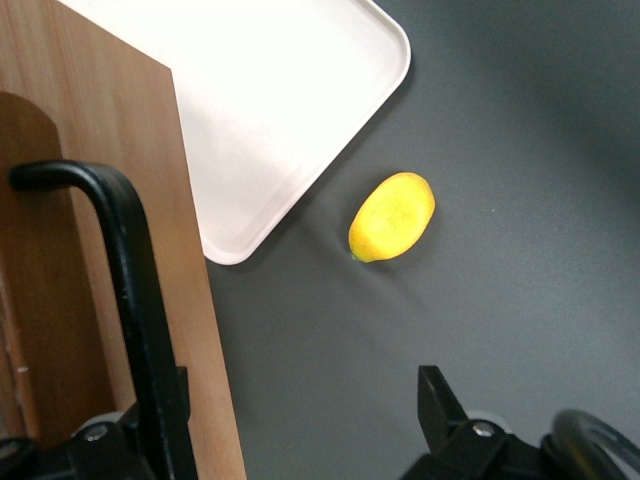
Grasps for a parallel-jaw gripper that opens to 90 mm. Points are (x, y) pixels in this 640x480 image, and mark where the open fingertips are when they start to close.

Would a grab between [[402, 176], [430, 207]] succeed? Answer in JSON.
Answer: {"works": false, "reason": "too_narrow"}

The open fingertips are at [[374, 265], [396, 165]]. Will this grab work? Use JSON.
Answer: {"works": true}

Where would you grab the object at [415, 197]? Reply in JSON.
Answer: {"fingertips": [[358, 190], [421, 247]]}

